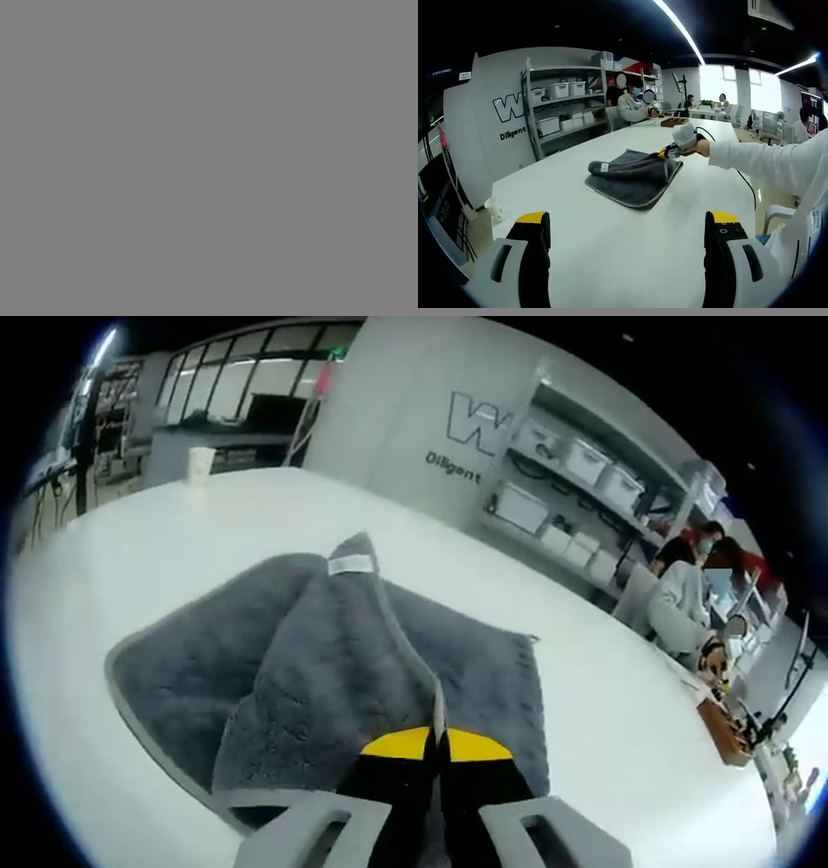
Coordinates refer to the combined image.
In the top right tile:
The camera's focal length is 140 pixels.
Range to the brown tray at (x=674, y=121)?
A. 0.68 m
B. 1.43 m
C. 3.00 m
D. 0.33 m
B
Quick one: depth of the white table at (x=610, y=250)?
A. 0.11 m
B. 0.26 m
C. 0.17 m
B
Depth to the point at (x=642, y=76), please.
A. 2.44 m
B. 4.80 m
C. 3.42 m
C
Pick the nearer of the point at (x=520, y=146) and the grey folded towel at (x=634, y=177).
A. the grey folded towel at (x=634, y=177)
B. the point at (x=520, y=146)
A
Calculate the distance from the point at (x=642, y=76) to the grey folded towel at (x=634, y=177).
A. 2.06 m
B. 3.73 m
B
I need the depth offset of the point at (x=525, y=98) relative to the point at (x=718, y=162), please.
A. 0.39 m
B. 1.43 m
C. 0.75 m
B
